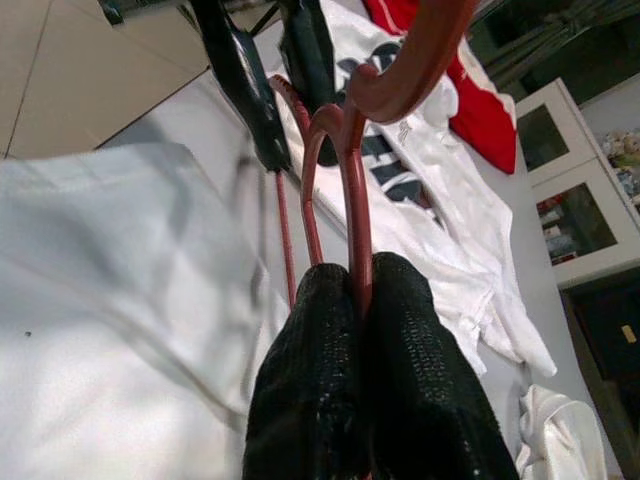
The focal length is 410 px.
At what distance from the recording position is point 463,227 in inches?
19.43

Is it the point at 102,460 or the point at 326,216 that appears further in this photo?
the point at 326,216

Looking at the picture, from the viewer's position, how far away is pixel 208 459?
0.161m

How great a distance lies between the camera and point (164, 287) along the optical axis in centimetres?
18.1

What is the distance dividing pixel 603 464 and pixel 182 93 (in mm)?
514

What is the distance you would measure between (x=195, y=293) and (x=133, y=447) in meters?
0.071

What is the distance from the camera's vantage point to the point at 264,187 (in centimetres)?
26.5

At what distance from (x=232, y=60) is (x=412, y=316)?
10.8cm

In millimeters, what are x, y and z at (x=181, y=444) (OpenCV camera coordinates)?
(-52, 79, 153)

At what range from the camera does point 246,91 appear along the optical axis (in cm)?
13.9

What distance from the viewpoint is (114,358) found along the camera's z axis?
5.75 inches

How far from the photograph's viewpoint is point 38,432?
12.1cm

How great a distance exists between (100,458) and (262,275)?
4.71 inches

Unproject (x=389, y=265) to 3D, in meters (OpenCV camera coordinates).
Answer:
(0.014, 0.006, 0.082)

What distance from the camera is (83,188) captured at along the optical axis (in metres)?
0.158

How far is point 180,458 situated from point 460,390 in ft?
0.428

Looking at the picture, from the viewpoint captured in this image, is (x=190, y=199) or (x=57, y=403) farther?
(x=190, y=199)

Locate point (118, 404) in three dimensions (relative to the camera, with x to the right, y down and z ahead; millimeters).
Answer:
(-69, 58, 140)

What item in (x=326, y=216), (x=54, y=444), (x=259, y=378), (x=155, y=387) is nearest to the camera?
(x=259, y=378)

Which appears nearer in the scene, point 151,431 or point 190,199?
point 151,431

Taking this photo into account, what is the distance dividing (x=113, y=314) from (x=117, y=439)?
1.72 inches

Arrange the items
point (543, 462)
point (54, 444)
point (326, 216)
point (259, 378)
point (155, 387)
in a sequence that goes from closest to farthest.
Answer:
1. point (259, 378)
2. point (54, 444)
3. point (155, 387)
4. point (326, 216)
5. point (543, 462)

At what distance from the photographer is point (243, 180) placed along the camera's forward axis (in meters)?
0.253
